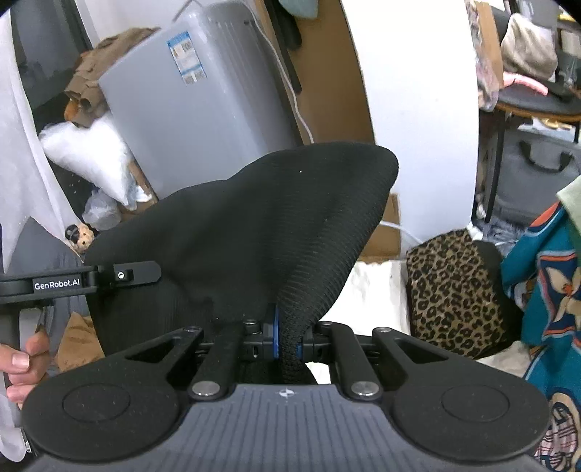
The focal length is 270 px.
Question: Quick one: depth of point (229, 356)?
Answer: about 70 mm

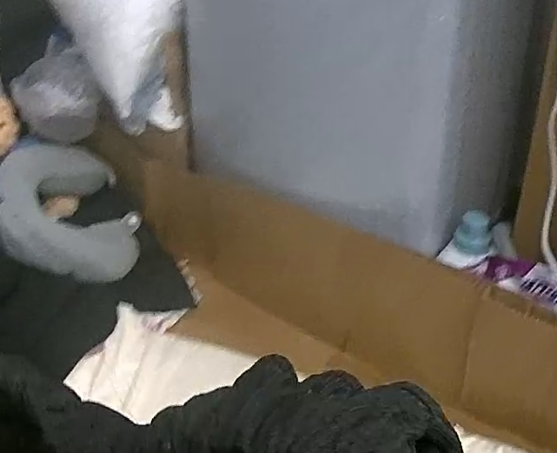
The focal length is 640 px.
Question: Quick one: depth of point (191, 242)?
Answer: about 1158 mm

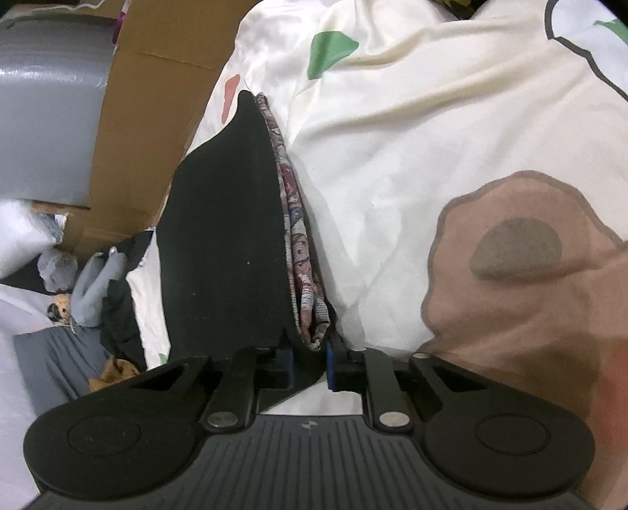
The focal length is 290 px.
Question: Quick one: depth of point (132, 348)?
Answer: about 635 mm

